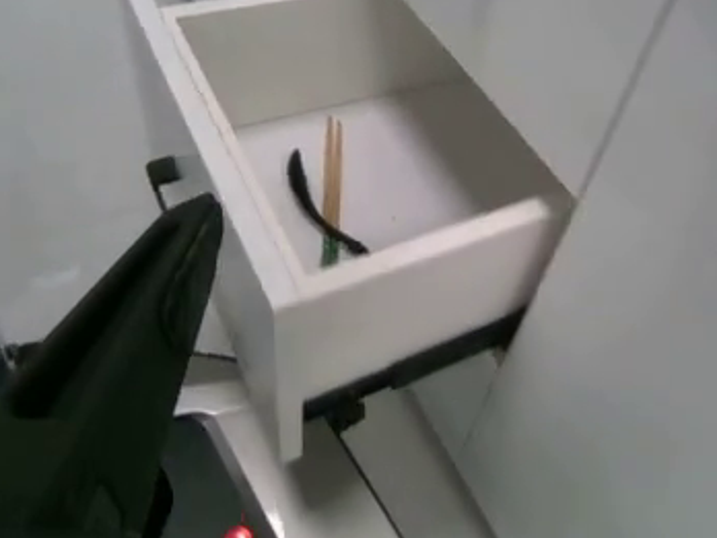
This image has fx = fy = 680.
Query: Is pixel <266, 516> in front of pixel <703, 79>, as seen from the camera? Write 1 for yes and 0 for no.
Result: 0
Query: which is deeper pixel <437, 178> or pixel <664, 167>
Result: pixel <437, 178>
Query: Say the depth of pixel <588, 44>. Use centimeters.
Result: 36.4
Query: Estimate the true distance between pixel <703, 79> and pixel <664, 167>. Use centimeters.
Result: 5.6
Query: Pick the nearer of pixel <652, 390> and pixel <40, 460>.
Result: pixel <40, 460>
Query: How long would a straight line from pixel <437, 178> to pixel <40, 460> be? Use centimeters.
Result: 57.1
